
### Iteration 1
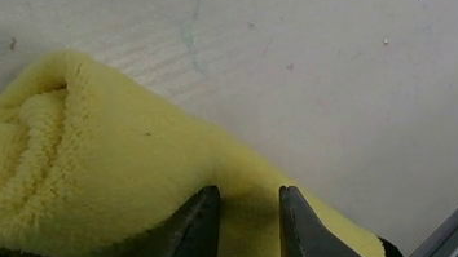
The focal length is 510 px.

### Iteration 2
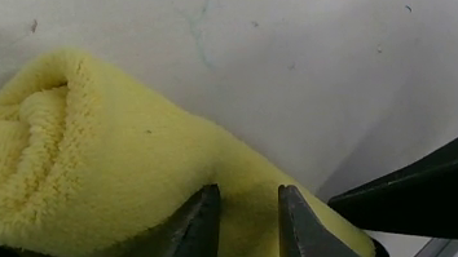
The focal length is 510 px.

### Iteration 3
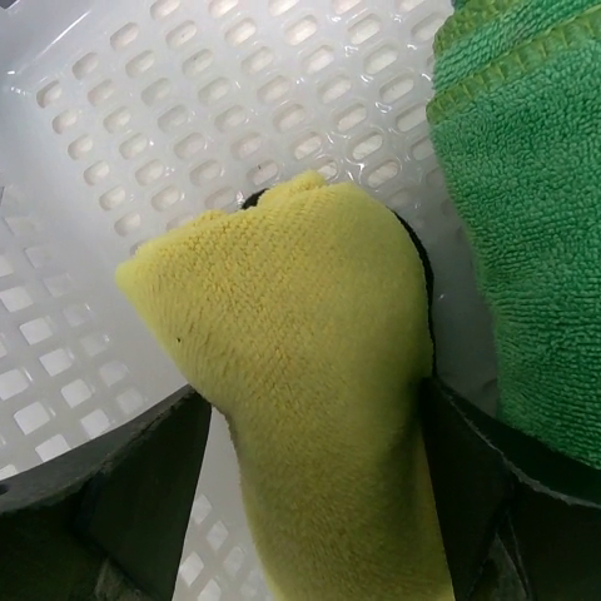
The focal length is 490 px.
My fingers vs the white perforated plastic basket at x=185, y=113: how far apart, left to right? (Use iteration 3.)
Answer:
Maybe 4.1cm to the left.
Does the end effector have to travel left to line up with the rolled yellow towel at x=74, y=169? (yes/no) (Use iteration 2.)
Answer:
yes
